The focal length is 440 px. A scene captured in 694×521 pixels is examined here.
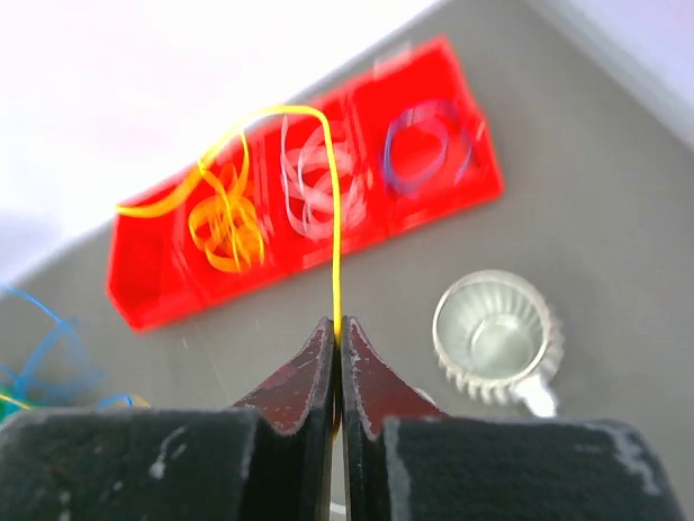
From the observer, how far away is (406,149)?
0.526m

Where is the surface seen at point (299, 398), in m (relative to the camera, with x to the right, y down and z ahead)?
(-0.009, 0.025, 0.081)

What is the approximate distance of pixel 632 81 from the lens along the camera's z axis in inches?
17.52

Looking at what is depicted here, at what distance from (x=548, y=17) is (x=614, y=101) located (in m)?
0.159

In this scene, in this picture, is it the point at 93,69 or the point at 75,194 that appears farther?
the point at 75,194

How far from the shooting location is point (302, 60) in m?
0.670

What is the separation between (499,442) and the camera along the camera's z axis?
0.032 meters

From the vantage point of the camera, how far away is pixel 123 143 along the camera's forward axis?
69.4 cm

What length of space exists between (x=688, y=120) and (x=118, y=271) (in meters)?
0.656

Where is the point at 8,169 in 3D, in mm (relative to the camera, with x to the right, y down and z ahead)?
(-519, -140, 673)

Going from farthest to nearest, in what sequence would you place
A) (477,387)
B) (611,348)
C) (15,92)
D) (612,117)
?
1. (15,92)
2. (612,117)
3. (611,348)
4. (477,387)

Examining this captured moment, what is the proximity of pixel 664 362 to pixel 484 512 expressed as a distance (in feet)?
1.290

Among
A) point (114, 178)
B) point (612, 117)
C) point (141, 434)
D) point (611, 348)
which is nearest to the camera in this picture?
point (141, 434)

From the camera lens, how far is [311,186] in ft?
1.797

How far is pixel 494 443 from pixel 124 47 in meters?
0.701

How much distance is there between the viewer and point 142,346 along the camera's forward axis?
1.970 ft

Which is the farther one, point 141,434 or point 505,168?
point 505,168

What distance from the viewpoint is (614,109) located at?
44.0cm

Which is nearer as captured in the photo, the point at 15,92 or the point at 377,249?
the point at 377,249

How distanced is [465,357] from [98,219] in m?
0.690

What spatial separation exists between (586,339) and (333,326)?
315 millimetres

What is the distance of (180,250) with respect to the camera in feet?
1.705

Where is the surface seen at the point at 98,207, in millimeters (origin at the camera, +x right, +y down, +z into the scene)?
(-438, -93, 774)
